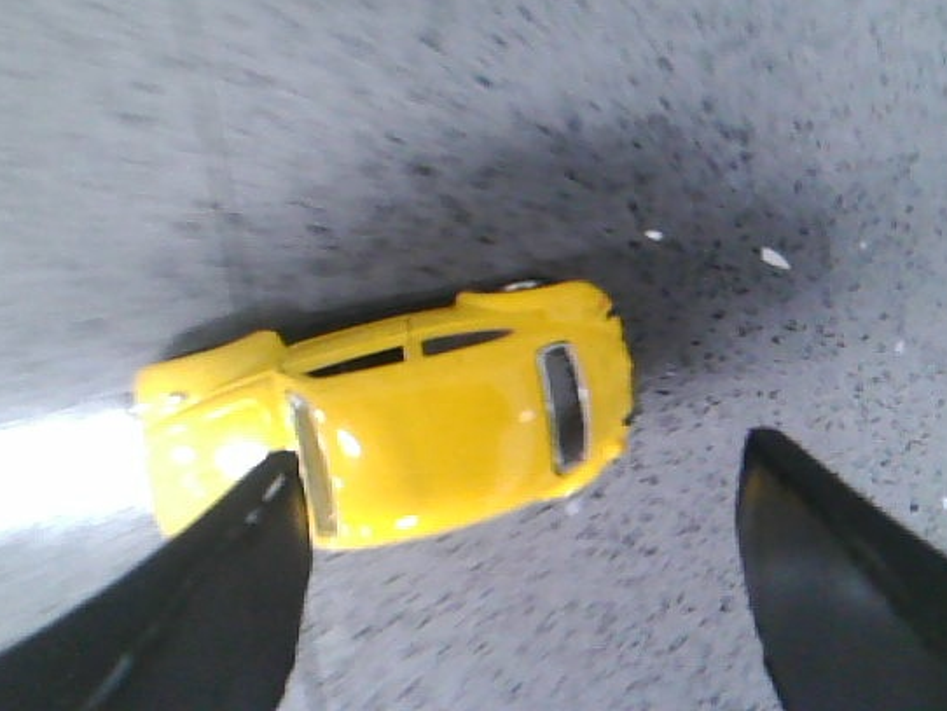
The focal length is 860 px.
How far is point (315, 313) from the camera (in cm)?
19.1
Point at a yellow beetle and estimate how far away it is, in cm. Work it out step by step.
Pixel: (430, 421)
Edges: (148, 471), (632, 377)
Apparent size = √((632 - 148)² + (471 - 377)²) = 493 px
Actual size ≈ 9.8 cm
Distance from the camera = focal length · actual size / apparent size = 860 · 9.8 / 493 = 17.1 cm
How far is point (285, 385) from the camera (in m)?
0.161
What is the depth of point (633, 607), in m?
0.211
